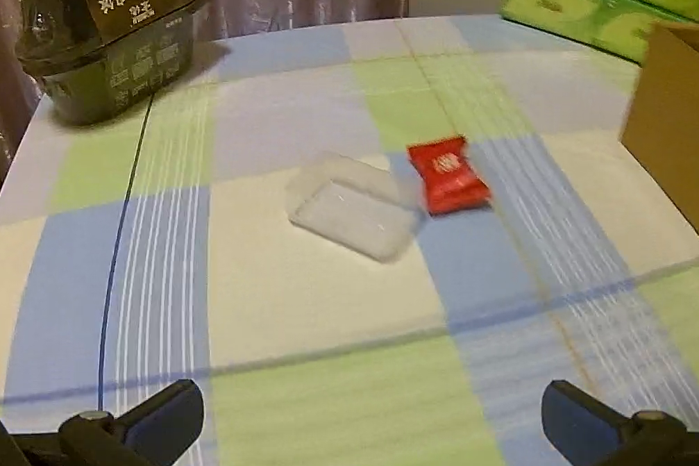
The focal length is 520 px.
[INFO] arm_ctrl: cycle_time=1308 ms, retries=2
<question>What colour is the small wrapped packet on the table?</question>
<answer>Red</answer>
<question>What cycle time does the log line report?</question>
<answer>The log line reports a cycle time of 1308 ms.</answer>
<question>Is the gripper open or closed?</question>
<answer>Open</answer>
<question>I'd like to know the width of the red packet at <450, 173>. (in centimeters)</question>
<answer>3.9 cm.</answer>
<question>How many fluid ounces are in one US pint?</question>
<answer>16 fluid ounces</answer>
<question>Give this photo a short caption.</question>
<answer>Small packet and clear tray on a checked tablecloth</answer>
